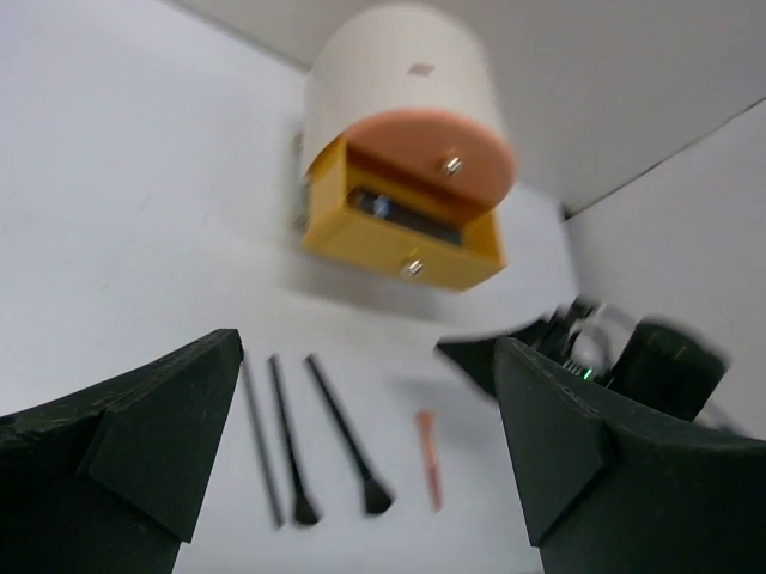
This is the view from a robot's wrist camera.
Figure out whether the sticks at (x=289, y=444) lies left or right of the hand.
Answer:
left
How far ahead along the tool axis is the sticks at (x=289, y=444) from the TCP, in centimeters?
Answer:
10.2 cm
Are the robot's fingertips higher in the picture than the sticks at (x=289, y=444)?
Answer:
yes
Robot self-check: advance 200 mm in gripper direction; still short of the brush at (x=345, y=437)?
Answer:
no
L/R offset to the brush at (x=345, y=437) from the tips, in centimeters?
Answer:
left 3.7 cm
